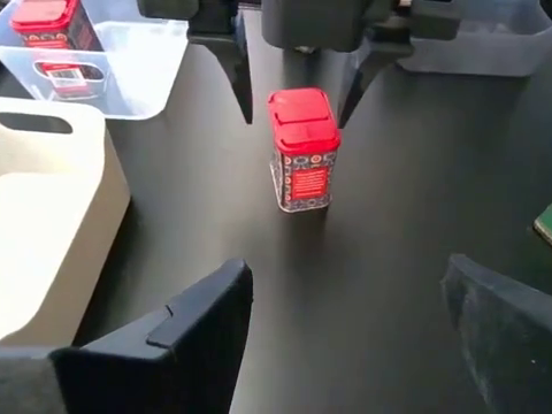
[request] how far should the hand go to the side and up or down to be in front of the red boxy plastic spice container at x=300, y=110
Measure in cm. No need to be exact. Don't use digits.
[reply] left by two centimetres; up by three centimetres
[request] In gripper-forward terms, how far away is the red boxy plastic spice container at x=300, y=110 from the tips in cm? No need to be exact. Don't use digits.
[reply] nineteen centimetres
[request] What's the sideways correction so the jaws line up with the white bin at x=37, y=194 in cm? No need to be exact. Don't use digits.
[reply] left by twenty-five centimetres
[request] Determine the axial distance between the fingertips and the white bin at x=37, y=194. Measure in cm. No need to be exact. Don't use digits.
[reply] twenty-one centimetres
